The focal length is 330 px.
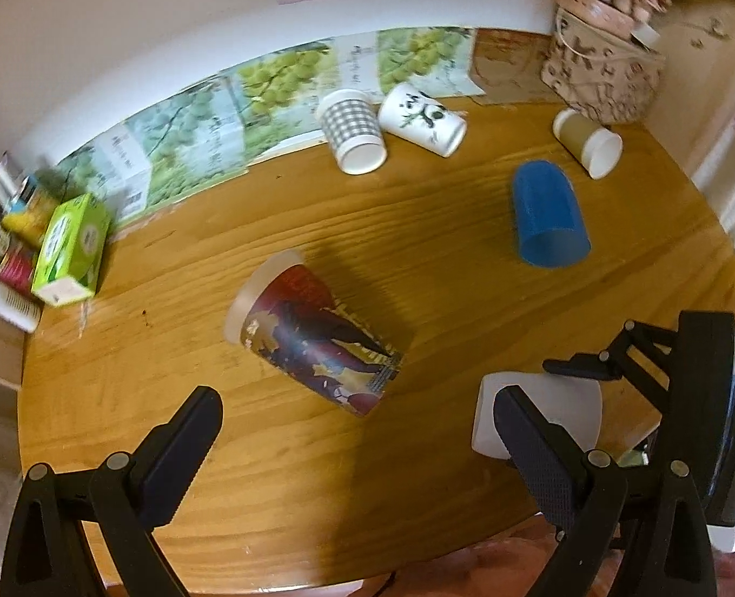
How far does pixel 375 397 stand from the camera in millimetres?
204

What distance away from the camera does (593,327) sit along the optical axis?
263 mm

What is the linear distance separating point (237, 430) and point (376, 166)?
11.71 inches

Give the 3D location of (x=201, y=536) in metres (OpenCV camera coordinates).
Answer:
(-0.140, 0.205, 0.203)

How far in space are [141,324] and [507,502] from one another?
0.381 metres

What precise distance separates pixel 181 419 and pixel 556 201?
31.0cm

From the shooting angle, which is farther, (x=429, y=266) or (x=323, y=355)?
(x=429, y=266)

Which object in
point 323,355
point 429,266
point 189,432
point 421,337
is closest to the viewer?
point 189,432

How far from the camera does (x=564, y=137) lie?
345 millimetres

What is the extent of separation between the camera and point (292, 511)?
0.216 meters

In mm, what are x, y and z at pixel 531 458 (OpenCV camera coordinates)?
(47, 45, 78)

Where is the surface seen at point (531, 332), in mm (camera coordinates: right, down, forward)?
(145, 30, 267)

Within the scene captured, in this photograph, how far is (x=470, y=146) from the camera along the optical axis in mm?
367

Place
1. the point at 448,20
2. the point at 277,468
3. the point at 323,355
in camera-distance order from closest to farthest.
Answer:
1. the point at 323,355
2. the point at 277,468
3. the point at 448,20

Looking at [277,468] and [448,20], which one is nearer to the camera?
[277,468]

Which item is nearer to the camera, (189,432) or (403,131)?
(189,432)

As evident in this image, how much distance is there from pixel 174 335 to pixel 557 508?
0.323 metres

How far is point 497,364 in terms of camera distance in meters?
0.258

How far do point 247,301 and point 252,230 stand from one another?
14.9 cm

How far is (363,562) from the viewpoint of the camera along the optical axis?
0.645 feet

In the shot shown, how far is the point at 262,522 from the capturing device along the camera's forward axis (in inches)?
8.33

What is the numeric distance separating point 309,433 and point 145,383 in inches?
6.77

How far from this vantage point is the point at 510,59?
0.411 metres
